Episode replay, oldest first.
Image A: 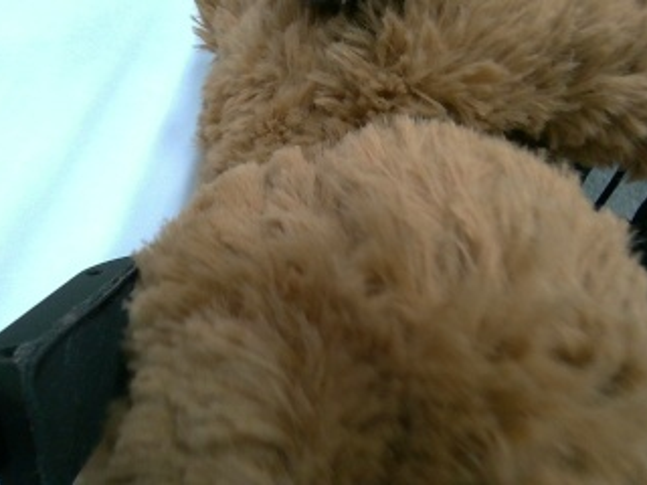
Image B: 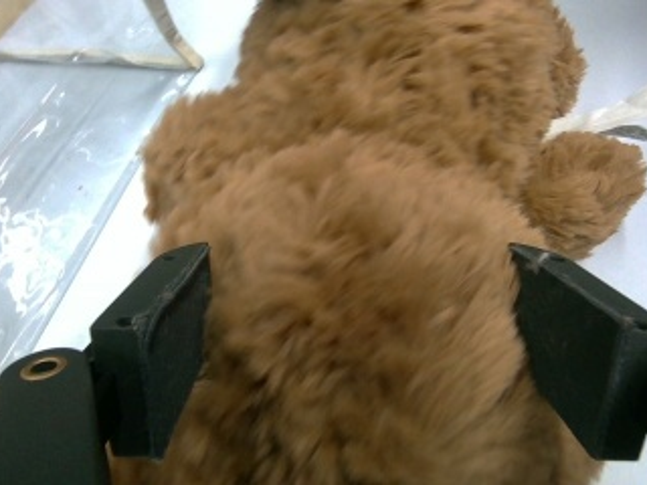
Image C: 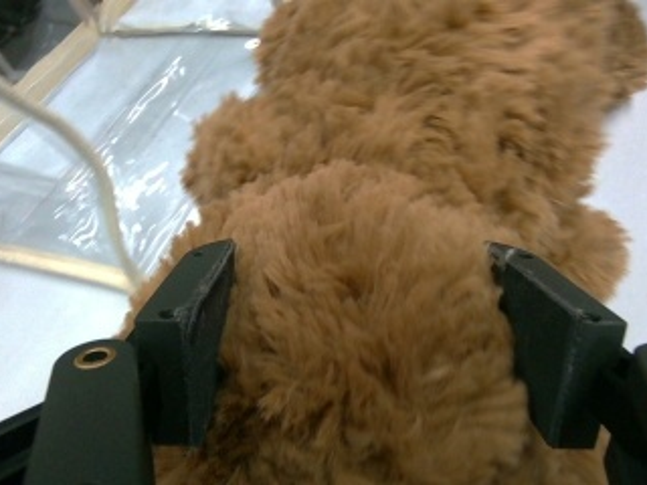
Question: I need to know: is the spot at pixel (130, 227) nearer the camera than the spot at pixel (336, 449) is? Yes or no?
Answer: no

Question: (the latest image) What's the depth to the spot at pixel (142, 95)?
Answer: roughly 34.5 centimeters

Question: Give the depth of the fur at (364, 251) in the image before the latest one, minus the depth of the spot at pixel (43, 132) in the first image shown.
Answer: -12.0 centimeters

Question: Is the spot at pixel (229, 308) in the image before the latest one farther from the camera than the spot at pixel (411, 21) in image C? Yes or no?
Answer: no

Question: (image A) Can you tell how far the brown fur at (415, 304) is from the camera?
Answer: roughly 6.2 centimeters

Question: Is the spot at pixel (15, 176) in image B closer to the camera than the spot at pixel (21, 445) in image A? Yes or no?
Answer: no

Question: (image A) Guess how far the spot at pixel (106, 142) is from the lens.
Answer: roughly 21.2 centimeters

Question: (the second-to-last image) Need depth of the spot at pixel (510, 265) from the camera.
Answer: roughly 9.3 centimeters

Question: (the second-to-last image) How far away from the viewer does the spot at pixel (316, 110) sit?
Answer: roughly 14.3 centimeters

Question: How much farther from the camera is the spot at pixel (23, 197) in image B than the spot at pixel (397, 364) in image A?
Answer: 21.4 centimeters

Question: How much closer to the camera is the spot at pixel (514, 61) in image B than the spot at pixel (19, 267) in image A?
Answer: 3.2 centimeters

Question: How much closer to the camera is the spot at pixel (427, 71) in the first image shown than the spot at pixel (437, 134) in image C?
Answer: 2.6 centimeters

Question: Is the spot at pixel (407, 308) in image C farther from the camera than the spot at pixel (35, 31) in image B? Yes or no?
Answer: no

